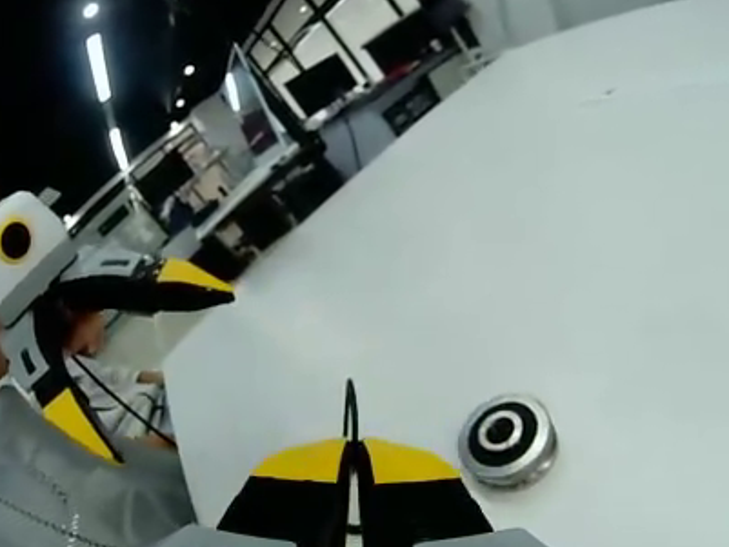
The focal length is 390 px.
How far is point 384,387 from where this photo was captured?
23.8 centimetres

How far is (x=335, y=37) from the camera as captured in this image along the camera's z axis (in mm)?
3421

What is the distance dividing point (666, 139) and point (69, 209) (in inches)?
205.15

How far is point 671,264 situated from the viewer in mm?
164

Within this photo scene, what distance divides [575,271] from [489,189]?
17.1cm

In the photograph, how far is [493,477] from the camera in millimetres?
134

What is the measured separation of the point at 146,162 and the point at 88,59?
1.993 meters

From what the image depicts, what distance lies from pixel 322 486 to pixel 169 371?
51.0cm

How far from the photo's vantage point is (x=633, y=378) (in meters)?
0.139

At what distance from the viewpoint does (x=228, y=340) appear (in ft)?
1.487

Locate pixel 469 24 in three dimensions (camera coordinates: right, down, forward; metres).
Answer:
(0.664, -1.520, 1.943)

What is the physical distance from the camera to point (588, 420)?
14.1 centimetres

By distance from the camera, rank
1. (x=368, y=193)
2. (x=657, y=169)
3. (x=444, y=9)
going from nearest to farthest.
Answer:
(x=657, y=169)
(x=368, y=193)
(x=444, y=9)

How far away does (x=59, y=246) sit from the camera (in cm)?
19.3

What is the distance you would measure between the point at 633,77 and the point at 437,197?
0.316 meters

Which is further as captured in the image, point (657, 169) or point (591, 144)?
point (591, 144)

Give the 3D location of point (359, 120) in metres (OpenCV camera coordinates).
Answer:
(-0.028, -0.835, 1.991)

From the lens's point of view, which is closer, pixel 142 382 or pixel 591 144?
pixel 591 144

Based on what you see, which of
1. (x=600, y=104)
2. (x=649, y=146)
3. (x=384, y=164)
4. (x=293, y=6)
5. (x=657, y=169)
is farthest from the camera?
(x=293, y=6)

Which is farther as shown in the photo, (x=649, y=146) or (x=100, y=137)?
(x=100, y=137)

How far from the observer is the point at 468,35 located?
2.016 m

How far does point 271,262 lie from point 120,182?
4505 millimetres

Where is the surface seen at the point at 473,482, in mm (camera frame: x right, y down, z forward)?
(50, 96, 153)
